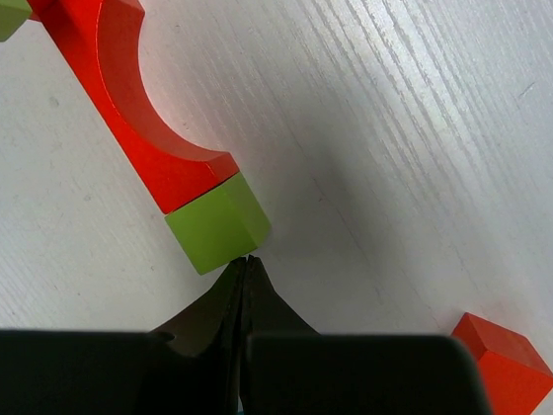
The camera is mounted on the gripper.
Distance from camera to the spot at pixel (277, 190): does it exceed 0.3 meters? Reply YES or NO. NO
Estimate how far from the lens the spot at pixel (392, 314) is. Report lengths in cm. Its depth is about 15.6 centimeters.
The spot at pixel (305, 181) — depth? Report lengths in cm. 14.8 centimeters.
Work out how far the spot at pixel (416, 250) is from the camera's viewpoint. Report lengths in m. Roughly 0.147 meters.
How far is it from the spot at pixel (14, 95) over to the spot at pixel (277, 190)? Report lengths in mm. I get 118 millimeters.
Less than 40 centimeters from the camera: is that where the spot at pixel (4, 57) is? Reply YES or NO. YES
